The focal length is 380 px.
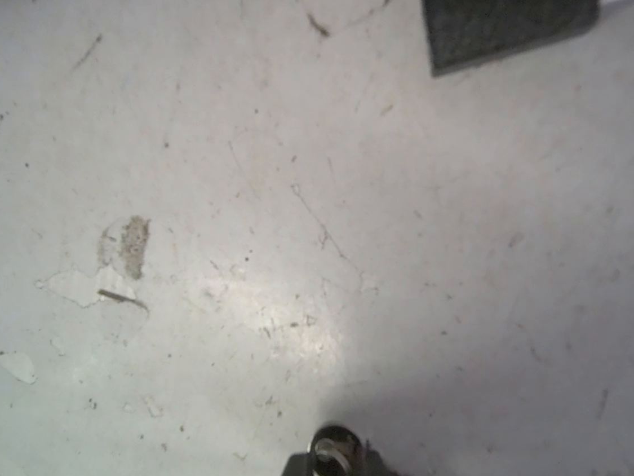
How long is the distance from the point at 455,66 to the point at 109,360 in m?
0.126

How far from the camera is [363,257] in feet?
0.302

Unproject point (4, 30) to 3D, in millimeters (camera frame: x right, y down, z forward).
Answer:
(-92, -57, 117)

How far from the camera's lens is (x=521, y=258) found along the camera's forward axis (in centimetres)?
8.1

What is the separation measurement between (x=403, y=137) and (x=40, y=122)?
0.352ft

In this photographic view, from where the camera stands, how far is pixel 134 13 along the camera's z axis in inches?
4.04

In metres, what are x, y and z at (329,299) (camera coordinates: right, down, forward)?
(0.003, 0.015, 0.096)

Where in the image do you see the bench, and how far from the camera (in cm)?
(439, 278), 8.7 cm

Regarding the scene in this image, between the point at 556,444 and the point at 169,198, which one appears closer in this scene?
the point at 556,444

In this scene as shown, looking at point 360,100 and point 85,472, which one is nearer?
point 360,100

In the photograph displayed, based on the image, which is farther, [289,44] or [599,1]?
[289,44]

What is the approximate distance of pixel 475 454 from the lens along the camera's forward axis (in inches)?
3.54

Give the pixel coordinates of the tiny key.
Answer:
(331, 469)

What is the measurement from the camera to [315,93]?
9.0cm

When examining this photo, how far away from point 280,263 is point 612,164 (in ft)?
0.246

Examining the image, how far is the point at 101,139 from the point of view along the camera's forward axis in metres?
0.112

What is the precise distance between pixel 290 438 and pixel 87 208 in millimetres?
88

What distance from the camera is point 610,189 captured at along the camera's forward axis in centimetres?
7.4

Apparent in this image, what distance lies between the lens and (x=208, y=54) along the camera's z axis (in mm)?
98
